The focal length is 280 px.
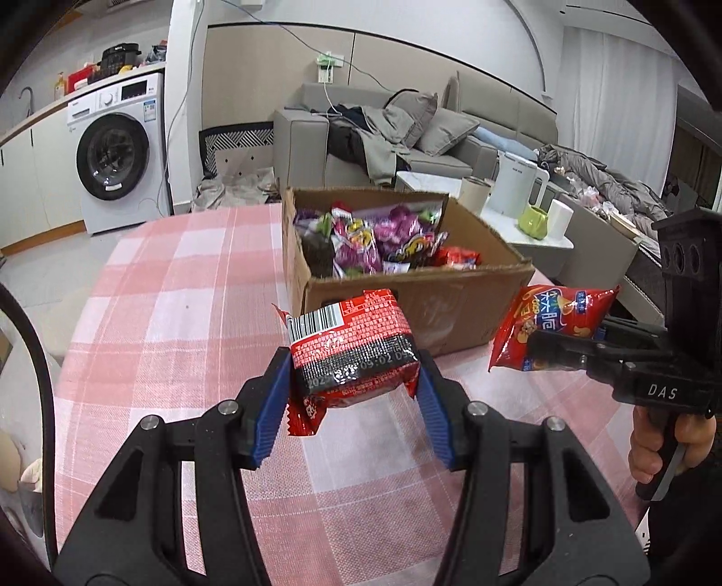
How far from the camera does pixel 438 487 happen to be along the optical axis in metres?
0.184

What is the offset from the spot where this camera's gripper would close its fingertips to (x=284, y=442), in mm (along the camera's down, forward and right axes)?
(105, 77, -60)

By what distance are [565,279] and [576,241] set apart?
221 mm

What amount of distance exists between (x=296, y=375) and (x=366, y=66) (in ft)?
9.252

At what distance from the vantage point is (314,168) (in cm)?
163.5

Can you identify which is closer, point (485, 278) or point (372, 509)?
point (372, 509)

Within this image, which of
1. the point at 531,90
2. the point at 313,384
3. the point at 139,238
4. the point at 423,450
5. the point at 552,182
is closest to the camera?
the point at 313,384

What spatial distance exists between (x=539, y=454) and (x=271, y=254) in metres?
0.429

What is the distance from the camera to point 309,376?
0.110 meters

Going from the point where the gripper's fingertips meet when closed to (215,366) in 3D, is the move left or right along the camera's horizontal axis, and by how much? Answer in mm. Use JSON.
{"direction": "left", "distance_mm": 145}

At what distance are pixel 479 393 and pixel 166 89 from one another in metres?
1.995

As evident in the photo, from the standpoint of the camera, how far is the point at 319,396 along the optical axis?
0.346ft

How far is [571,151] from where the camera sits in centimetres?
206.1

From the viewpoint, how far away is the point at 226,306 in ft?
1.071

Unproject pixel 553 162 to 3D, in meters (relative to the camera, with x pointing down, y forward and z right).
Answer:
(-1.264, 2.178, 2.119)

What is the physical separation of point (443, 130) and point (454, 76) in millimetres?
1096

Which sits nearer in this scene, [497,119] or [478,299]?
[478,299]

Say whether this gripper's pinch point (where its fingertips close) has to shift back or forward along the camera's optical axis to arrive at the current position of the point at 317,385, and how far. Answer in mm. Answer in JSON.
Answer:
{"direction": "back", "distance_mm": 24}

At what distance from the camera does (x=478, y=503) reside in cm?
4.0

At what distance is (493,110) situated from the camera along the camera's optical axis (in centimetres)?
254.9

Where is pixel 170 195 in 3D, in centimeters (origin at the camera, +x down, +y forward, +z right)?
(-61.4, 159.5, -130.3)

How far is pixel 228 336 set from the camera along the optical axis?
29.1 centimetres

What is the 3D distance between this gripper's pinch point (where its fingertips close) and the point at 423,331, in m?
0.149

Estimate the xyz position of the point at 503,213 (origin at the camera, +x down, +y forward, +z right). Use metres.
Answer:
(-0.319, 1.139, 0.701)

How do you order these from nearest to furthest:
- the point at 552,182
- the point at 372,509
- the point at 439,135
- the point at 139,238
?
the point at 372,509
the point at 139,238
the point at 552,182
the point at 439,135

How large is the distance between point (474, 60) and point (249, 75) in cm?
244.4

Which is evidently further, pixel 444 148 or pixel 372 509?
pixel 444 148
